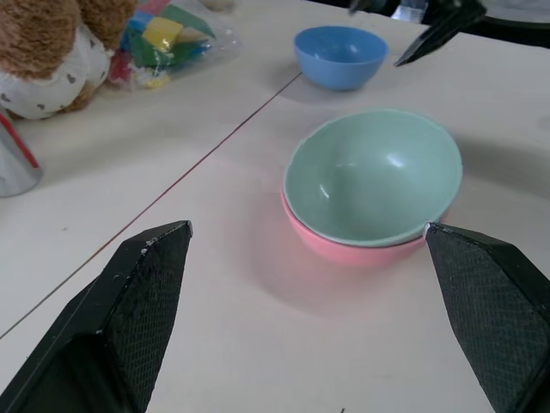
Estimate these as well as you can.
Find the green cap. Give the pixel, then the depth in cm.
I can't find the green cap in this picture.
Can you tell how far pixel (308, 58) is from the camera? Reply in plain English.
Estimated at 41.9 centimeters.
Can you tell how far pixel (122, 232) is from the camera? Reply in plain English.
Roughly 28.2 centimeters.
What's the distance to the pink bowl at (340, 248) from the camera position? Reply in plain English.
Looks like 22.5 centimeters.
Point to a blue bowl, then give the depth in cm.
(339, 55), 47.8 centimeters
